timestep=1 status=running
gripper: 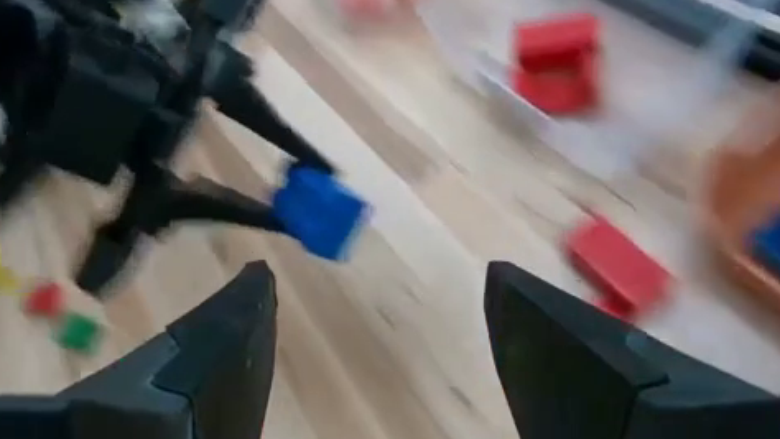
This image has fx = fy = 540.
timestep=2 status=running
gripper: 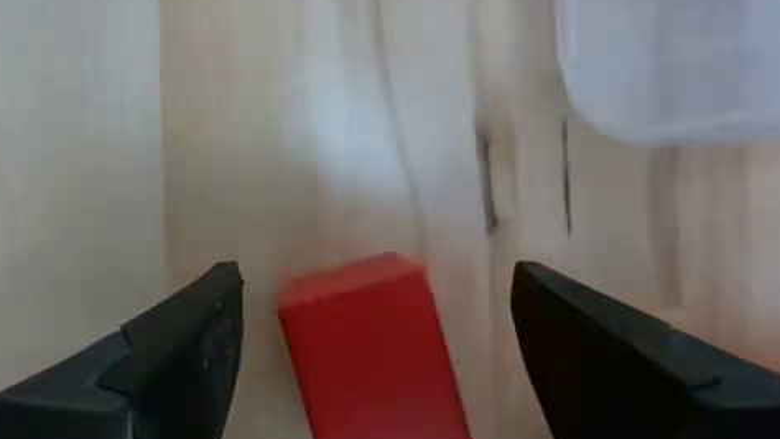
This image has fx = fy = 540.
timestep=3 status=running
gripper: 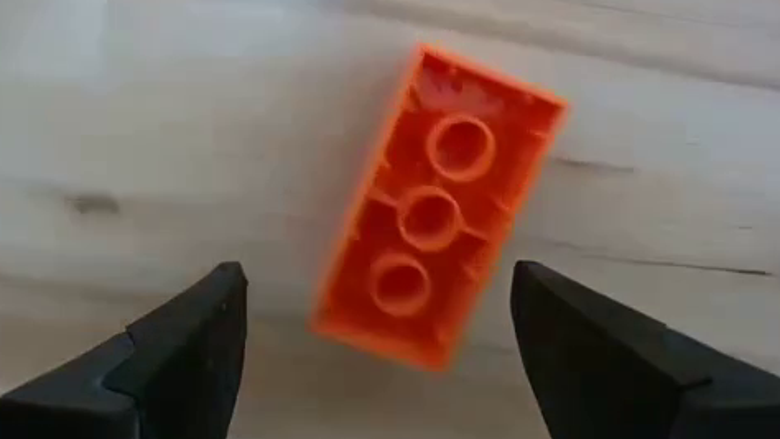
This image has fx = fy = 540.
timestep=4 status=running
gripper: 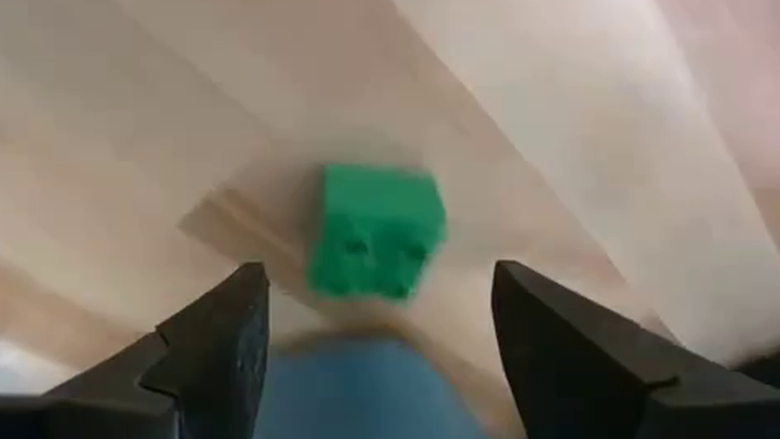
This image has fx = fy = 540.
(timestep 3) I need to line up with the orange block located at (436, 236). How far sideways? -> 1.3 cm to the right.
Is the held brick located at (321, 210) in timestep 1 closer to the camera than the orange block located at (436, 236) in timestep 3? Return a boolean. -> False
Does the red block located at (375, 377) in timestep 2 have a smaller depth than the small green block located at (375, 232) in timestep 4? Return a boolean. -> True
